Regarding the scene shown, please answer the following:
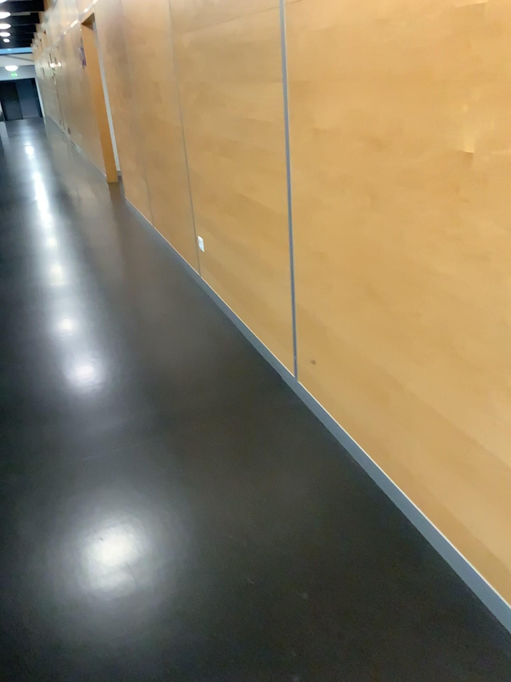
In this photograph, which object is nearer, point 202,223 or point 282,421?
point 282,421

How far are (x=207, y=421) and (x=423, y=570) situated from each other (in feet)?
3.66

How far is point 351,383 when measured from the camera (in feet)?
6.80

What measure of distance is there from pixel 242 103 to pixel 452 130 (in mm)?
1441

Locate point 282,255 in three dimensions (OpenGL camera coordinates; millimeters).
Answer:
(120, 336, -2443)

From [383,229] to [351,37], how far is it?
1.79ft

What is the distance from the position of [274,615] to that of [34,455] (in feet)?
4.07

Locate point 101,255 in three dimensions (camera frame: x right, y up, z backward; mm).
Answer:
(-1323, 671, -4875)

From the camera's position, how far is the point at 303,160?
2.06 metres

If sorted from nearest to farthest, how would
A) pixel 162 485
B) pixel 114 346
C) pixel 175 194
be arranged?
pixel 162 485, pixel 114 346, pixel 175 194

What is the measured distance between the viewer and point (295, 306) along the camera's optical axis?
2.44 metres

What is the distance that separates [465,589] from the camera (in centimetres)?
159

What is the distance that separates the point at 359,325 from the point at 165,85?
8.61 ft

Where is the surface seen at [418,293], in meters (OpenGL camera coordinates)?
(0.45, 0.11, -1.56)

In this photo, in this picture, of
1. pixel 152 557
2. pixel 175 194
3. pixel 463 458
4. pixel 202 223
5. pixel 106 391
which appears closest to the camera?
pixel 463 458

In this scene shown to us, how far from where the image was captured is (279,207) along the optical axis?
2.36 m

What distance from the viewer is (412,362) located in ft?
5.44

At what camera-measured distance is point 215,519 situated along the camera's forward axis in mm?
1922

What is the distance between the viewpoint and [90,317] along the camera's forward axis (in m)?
3.63

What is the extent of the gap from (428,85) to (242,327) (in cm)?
207

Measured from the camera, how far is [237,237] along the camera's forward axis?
2994 mm

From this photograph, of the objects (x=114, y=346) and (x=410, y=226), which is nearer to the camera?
(x=410, y=226)

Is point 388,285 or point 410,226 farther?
point 388,285
